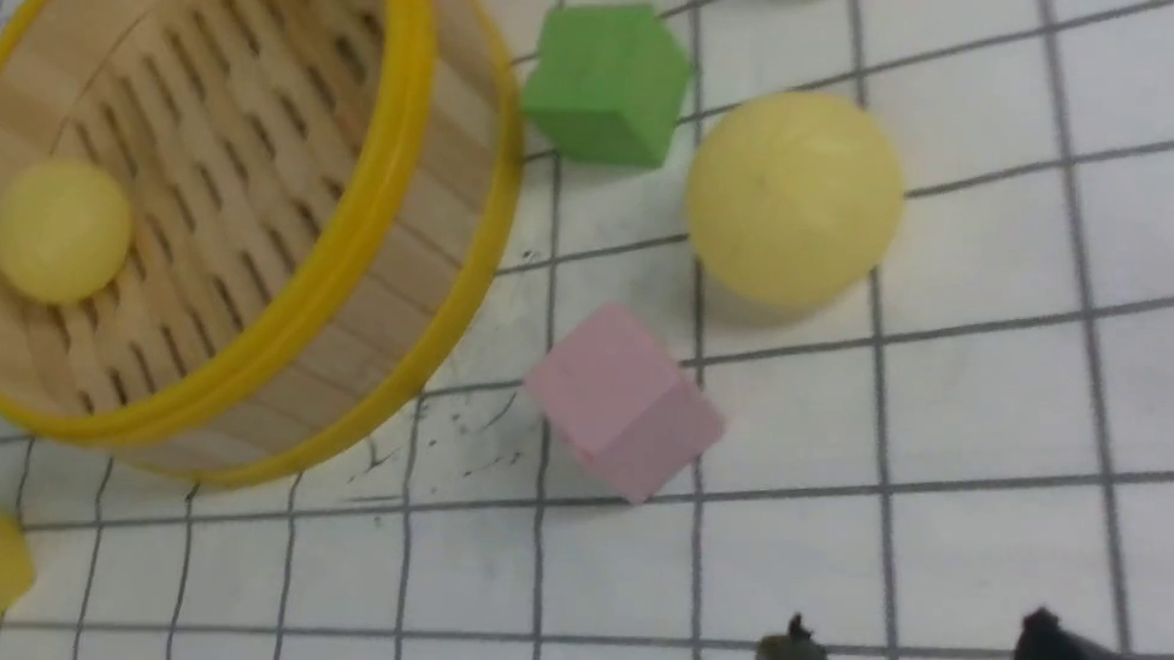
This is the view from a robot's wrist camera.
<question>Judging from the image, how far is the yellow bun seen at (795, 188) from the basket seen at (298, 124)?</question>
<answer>0.19 m</answer>
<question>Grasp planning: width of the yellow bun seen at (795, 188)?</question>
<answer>0.05 m</answer>
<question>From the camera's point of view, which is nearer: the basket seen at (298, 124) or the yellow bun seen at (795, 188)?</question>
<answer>the yellow bun</answer>
